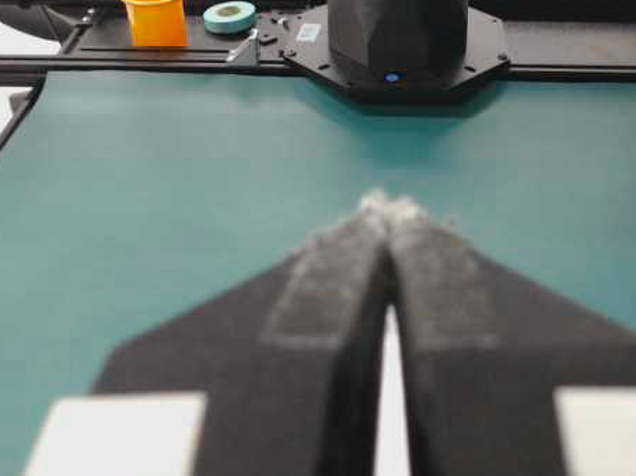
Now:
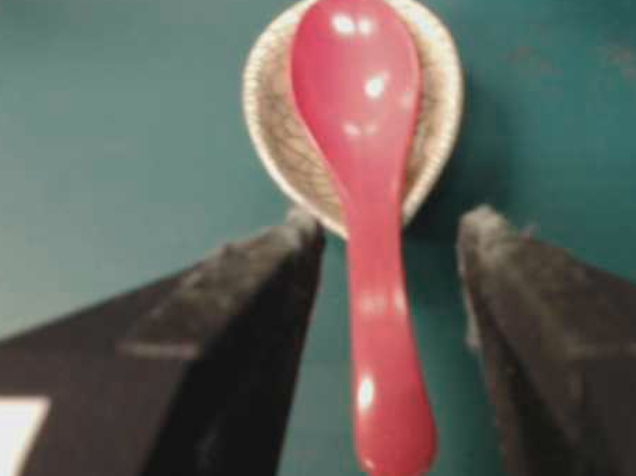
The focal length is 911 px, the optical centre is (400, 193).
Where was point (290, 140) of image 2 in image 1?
out of view
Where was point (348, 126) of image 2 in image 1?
out of view
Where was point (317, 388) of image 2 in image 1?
out of view
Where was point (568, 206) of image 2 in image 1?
out of view
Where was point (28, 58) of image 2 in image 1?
out of view
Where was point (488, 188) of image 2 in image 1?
out of view
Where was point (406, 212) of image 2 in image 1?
out of view
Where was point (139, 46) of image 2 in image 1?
out of view
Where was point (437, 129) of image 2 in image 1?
out of view
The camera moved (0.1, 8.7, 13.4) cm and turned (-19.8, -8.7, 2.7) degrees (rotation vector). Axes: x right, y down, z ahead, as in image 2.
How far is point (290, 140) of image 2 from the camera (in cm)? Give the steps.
In image 1: out of view, so can't triangulate
Depth: about 27.4 cm
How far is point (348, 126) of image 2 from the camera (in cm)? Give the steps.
In image 1: out of view, so can't triangulate
Depth: about 25.5 cm
